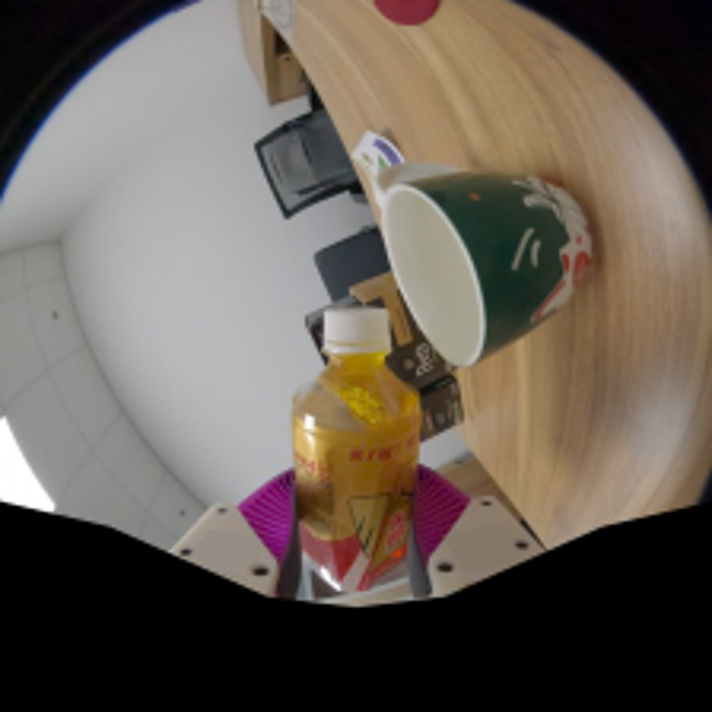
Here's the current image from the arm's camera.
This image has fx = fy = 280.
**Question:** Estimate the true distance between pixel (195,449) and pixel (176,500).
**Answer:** They're about 60.8 cm apart.

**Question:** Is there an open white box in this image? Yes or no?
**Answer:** no

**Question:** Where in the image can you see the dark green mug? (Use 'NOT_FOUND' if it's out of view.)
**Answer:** (503,262)

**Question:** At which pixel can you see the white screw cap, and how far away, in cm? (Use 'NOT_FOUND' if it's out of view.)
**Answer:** (354,332), 10.4 cm

